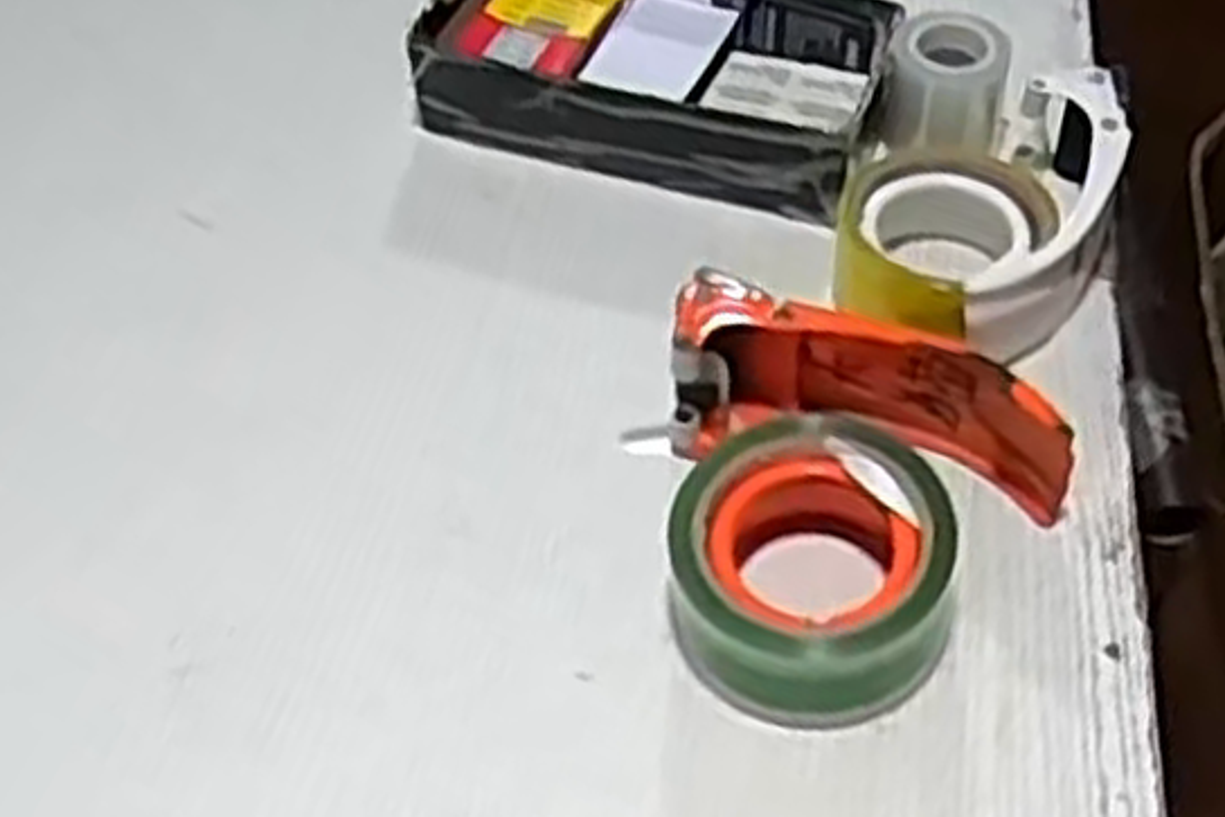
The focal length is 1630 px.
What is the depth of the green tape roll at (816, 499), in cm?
56.9
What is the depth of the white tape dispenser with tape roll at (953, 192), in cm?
70.0
